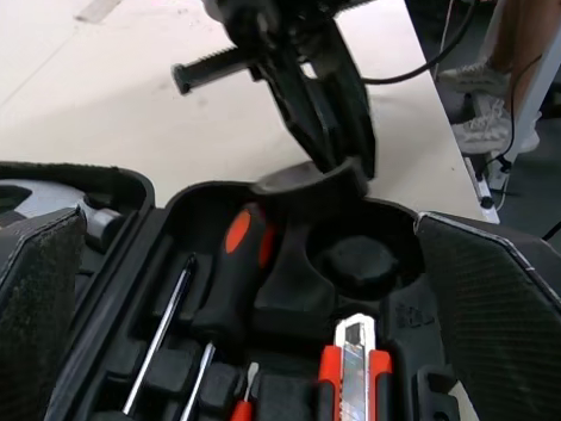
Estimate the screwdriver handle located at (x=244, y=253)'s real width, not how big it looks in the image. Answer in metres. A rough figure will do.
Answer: Best guess: 0.02 metres.
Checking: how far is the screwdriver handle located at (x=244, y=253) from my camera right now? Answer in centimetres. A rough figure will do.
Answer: It's roughly 23 centimetres from the lens.
